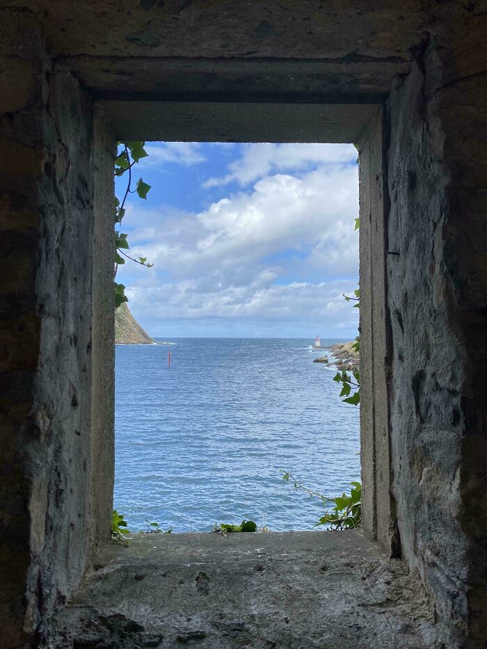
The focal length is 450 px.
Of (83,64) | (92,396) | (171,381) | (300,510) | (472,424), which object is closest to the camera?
(472,424)

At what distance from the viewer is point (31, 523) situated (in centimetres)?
87

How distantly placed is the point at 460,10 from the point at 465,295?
1.96 ft

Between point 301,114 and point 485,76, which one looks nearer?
point 485,76

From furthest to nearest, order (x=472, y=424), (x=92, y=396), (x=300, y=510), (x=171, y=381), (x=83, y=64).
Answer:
(x=171, y=381), (x=300, y=510), (x=92, y=396), (x=83, y=64), (x=472, y=424)

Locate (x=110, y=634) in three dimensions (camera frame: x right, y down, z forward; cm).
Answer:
(-29, 68, 98)

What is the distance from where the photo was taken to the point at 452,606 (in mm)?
902

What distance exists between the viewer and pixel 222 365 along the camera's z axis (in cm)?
4312

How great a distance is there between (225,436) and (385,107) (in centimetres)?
1279

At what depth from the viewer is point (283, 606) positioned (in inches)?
42.1

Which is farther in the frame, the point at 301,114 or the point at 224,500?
the point at 224,500

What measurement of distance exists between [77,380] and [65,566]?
431 millimetres

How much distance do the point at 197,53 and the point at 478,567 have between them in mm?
1230

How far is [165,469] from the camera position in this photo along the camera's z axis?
9344mm

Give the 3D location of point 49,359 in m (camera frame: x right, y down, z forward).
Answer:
(-0.41, 0.08, 0.95)

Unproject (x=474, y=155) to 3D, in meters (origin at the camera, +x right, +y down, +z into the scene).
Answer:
(0.47, -0.35, 0.92)

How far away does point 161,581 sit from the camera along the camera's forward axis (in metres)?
1.15

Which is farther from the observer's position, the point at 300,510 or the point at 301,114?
the point at 300,510

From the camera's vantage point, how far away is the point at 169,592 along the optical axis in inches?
43.9

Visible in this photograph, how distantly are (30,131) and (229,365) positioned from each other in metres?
42.2

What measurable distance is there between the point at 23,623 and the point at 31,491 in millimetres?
243

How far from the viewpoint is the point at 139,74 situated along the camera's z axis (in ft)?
3.64

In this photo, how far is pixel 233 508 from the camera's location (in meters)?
6.11
